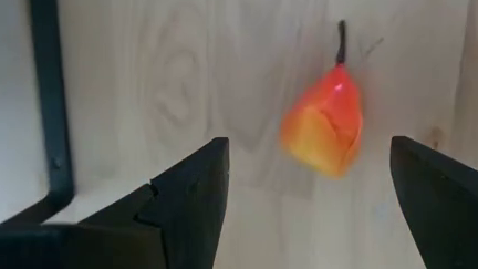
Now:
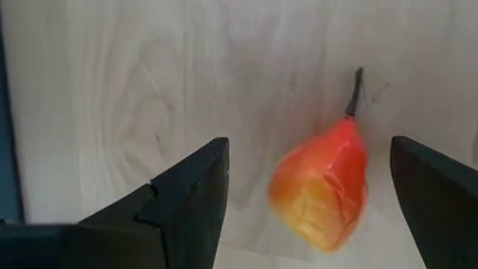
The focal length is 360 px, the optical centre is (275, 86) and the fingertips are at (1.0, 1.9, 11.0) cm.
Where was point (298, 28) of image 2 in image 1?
out of view
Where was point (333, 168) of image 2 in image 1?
[331, 108]
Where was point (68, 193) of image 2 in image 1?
[108, 140]
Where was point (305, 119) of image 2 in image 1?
[309, 67]
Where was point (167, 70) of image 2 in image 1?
[193, 28]
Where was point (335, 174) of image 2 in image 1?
[333, 113]
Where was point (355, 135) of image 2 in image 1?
[347, 79]
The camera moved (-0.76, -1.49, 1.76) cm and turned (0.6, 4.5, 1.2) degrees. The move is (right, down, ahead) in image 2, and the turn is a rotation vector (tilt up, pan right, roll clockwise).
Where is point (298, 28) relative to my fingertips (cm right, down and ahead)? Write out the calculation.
In image 1: out of view, so can't triangulate
Depth by eye ~ 10.8 cm
Right of the camera = (x - centre x) * depth / focal length = (298 - 275) * 10.8 / 360 = 0.7 cm
Down from the camera = (y - centre y) * depth / focal length = (28 - 86) * 10.8 / 360 = -1.7 cm
From the fingertips = (right, down, depth) - fingertips = (0.7, -1.7, 10.8) - (1.0, 1.9, 11.0) = (-0.3, -3.6, -0.2) cm
Is that point where the fingertips would close? no
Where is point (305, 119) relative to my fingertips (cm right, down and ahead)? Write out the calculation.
In image 1: (309, 67)
Lens distortion: small
Without the rotation = (309, 67) rotated by (-0.6, -4.5, -1.2) degrees = (280, 70)
Parallax in y = 70 - 119 = -49 px
Pixels from centre = 70 - 86 = -16 px
Depth = (focal length * move down - pixels from centre * move ahead) / parallax = (360 * (-1.49) - (-16) * 1.76) / (-49) = (-536.4 - (-28.16)) / (-49) = -508.24 / (-49) = 10.4 cm
Right of the camera = (x - centre x) * depth / focal length = (305 - 275) * 10.4 / 360 = 0.9 cm
Down from the camera = (y - centre y) * depth / focal length = (119 - 86) * 10.4 / 360 = 1.0 cm
From the fingertips = (right, down, depth) - fingertips = (0.9, 1.0, 10.4) - (1.0, 1.9, 11.0) = (-0.1, -0.9, -0.6) cm
Is that point where the fingertips would close? maybe
